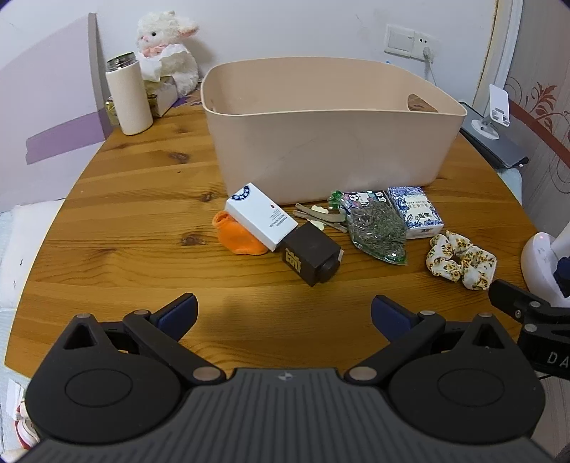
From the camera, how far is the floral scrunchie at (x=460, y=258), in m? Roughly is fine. It's about 0.23 meters away.
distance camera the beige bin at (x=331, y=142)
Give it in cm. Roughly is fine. About 22 centimeters.
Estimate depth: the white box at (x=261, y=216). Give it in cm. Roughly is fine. Estimated at 23 centimeters.
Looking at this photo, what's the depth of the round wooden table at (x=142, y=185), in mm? Somewhere near 317 millimeters.
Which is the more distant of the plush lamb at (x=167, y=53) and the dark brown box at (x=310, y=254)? The plush lamb, by depth.
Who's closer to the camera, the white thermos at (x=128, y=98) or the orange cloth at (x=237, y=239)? The orange cloth is in front.
